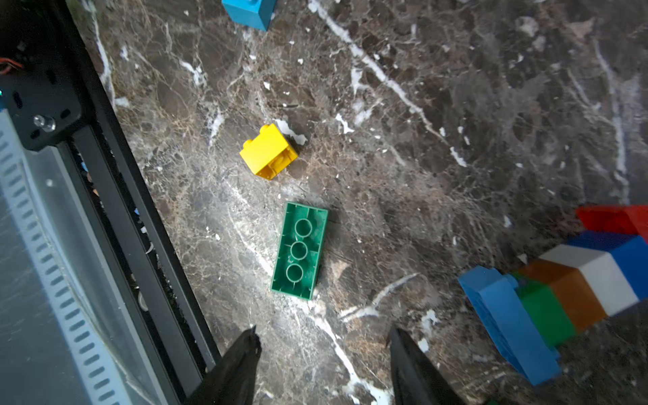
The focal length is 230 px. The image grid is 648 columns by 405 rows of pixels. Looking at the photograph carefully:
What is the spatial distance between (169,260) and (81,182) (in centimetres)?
11.1

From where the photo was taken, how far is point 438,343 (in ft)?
0.588

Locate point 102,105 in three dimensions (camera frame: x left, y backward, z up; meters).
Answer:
(0.203, -0.211, 0.089)

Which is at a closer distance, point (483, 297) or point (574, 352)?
point (483, 297)

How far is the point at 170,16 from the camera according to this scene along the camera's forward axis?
0.201m

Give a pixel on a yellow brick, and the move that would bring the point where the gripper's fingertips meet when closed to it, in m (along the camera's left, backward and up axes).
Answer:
(269, 151), offset (0.037, -0.065, 0.088)

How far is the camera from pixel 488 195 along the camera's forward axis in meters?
0.174

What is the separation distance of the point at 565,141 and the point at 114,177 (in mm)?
375

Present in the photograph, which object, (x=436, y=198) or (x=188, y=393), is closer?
(x=436, y=198)

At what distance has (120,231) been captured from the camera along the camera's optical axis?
0.208 meters

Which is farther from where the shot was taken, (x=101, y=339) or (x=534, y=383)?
(x=101, y=339)

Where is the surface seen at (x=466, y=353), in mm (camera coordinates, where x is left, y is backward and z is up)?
(-114, -177, -106)

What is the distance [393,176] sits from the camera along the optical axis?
0.182 meters

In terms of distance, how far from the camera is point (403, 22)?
0.179m

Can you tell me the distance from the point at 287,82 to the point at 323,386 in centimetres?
23.8

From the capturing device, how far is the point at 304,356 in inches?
7.51

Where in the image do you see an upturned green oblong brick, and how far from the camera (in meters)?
[299, 250], 0.172 meters

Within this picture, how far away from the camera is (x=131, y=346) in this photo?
0.205 m
